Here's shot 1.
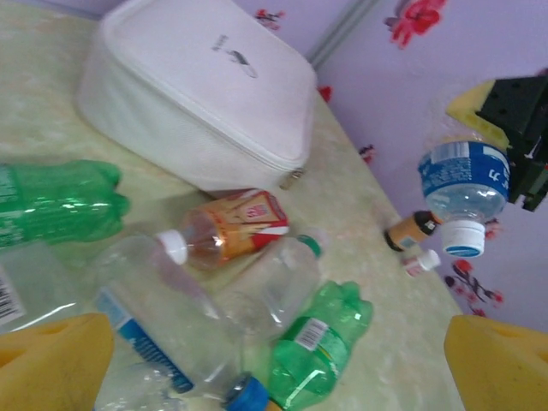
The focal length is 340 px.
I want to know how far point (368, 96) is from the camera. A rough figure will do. 708 mm
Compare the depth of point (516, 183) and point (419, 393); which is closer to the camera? point (516, 183)
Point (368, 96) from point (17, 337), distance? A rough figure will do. 731 mm
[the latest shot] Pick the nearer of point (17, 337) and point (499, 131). point (17, 337)
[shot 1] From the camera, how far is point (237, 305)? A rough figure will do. 276 mm
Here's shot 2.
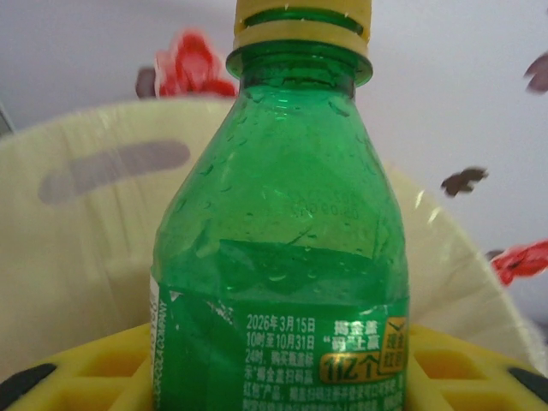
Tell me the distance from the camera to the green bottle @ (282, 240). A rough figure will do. 59 mm
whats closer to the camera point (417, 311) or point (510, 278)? point (417, 311)
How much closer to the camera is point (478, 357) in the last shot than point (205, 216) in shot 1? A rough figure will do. 220 mm
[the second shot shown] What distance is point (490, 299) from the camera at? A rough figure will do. 155 mm
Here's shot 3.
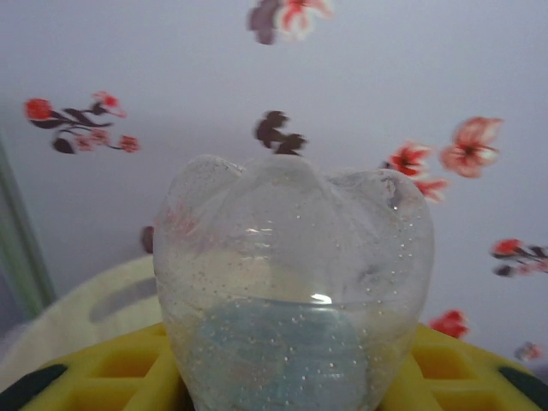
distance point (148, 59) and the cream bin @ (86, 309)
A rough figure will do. 238 mm
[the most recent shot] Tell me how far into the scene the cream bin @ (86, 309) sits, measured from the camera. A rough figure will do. 300 mm
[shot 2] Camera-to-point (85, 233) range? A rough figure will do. 219 mm
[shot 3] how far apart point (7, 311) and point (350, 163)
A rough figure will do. 489 mm
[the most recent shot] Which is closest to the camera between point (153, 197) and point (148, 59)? point (148, 59)
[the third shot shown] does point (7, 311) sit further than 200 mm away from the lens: yes
